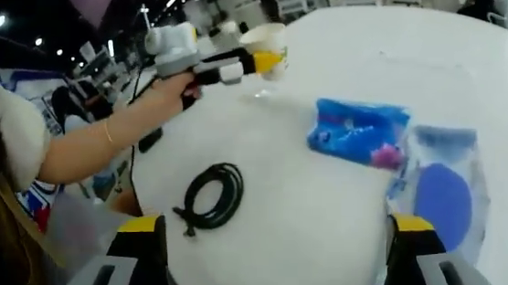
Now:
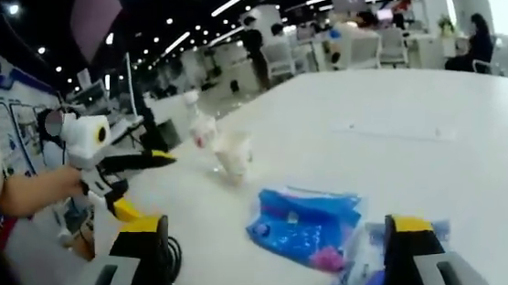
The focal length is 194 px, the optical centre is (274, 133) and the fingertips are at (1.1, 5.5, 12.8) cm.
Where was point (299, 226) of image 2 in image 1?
[356, 129]
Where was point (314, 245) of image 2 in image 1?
[374, 143]
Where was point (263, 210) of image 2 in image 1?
[320, 119]
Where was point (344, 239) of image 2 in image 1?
[398, 138]
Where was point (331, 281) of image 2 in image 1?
[391, 176]
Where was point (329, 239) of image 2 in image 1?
[385, 139]
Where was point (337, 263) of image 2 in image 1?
[396, 157]
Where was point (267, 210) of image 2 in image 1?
[323, 119]
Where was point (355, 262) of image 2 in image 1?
[410, 158]
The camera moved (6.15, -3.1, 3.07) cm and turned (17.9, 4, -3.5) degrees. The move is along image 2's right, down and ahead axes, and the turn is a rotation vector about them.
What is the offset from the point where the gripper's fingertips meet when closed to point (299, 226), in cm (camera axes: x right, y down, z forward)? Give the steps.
In image 1: (356, 129)
Lens distortion: too large to triangulate
Estimated depth ≈ 20.7 cm
Right of the camera ≈ 2.9 cm
Down from the camera ≈ 10.9 cm
From the fingertips = (right, down, depth) − fingertips = (2.9, 10.9, 20.7) − (1.1, 5.5, 12.8) = (1.8, 5.4, 7.9) cm
Between the fingers? no
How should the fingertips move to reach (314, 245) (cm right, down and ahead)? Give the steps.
In image 1: (374, 143)
Lens distortion: too large to triangulate
Estimated depth ≈ 17.8 cm
Right of the camera ≈ 4.3 cm
Down from the camera ≈ 11.9 cm
From the fingertips = (right, down, depth) − fingertips = (4.3, 11.9, 17.8) − (1.1, 5.5, 12.8) = (3.2, 6.4, 5.0) cm
Between the fingers? no
